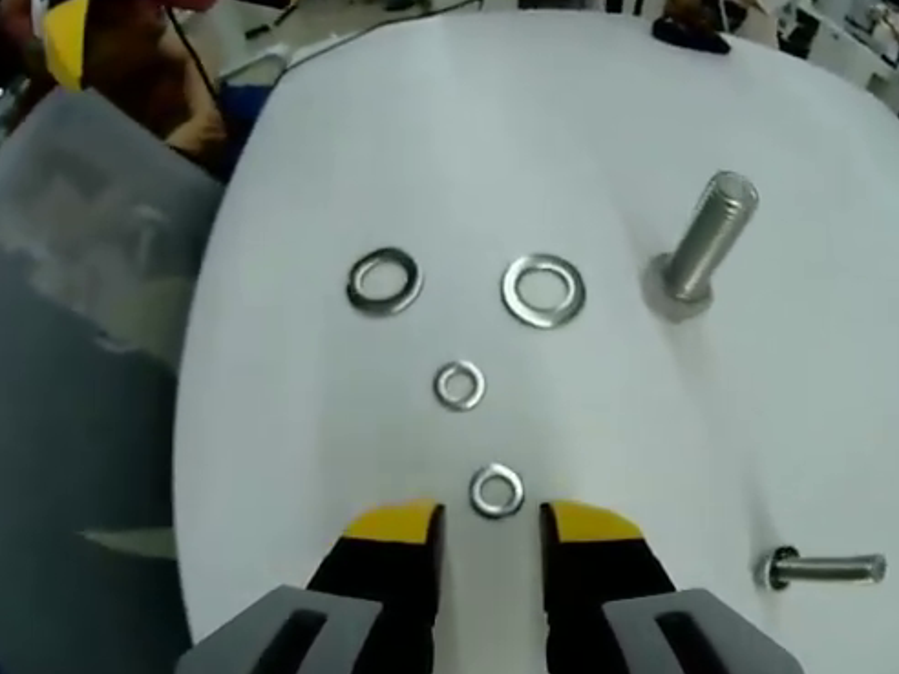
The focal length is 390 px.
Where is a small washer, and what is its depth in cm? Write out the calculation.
Position in the image: (543, 318)
Endpoints: (503, 291), (583, 291)
Size in pixels = 583 − 503 = 80 px
Actual size ≈ 3.4 cm
Distance from the camera = focal length × actual size / size in pixels = 390 × 3.4 / 80 = 16.6 cm
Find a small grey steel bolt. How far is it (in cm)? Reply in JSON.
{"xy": [676, 282], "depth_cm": 14.1}
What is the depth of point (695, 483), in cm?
12.0
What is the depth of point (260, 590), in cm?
10.8
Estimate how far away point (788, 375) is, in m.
0.135
